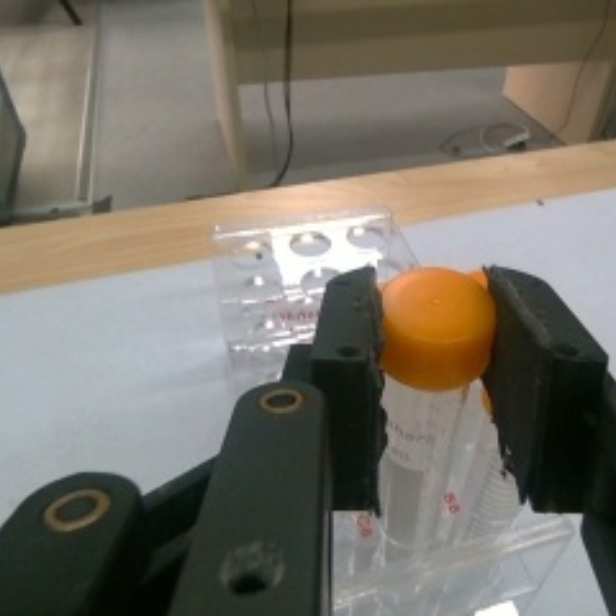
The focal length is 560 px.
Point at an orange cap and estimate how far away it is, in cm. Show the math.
Location: (447, 358)
Opposite edges: (386, 328), (494, 328)
Apparent size = 494 - 386 = 108 px
Physical size ≈ 1.8 cm
Depth = focal length × physical size / apparent size = 560 × 1.8 / 108 = 9.3 cm
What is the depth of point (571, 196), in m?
0.400
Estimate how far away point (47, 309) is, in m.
0.293
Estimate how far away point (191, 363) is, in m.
0.271
